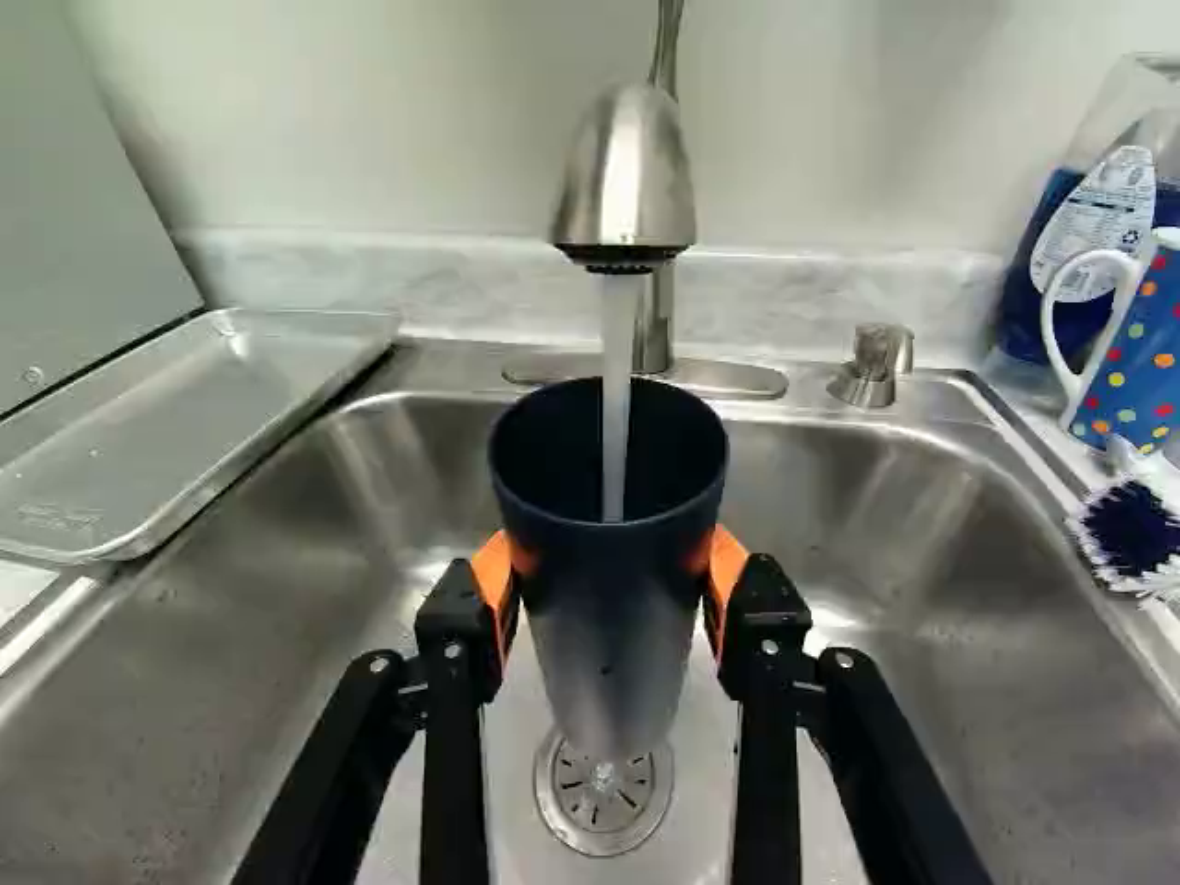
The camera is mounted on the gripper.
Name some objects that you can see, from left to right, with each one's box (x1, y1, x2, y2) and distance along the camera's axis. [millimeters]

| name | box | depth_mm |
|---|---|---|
| metal tray | [0, 310, 396, 566] | 321 |
| metal faucet | [503, 0, 787, 398] | 131 |
| metal sink strainer | [535, 728, 673, 857] | 337 |

